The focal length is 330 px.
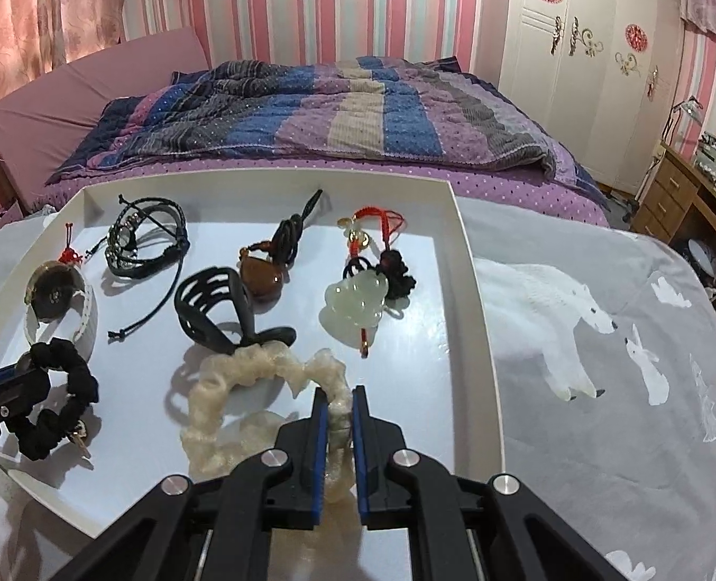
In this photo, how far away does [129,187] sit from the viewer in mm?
219

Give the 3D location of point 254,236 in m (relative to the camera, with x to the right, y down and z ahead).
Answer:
(-0.072, -0.038, 0.217)

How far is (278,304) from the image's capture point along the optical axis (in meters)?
0.18

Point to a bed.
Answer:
(310, 111)

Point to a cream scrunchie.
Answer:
(241, 380)

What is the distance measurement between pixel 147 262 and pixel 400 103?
123.9cm

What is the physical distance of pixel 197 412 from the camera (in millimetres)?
102

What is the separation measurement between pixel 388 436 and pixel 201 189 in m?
0.22

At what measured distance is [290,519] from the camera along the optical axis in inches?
2.27

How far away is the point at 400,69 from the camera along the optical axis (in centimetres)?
163.4

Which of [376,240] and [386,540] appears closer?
[386,540]

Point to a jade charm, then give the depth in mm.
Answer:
(355, 299), 170 mm

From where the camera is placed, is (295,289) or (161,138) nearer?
(295,289)

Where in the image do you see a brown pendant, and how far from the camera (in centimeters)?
[260, 277], 18.1 centimeters

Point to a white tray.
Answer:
(473,301)

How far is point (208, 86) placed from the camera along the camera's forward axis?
1.27 meters

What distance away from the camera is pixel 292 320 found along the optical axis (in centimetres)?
17.2

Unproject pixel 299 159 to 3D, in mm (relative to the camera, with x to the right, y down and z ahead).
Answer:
(-161, -372, 859)

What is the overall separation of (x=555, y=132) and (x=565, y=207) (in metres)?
1.57

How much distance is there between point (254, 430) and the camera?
13.0cm

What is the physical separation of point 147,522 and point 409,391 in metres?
0.12
